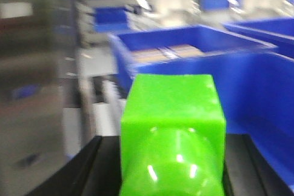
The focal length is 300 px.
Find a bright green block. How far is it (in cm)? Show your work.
Pixel: (172, 143)
Edges: (120, 150), (224, 151)
Apparent span = √((224 − 120)² + (151 − 150)²) = 104 px
Real span ≈ 3.2 cm
Depth = focal length × real span / apparent span = 300 × 3.2 / 104 = 9.2 cm
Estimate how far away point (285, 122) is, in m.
0.62
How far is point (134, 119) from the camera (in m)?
0.09
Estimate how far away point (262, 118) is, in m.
0.68
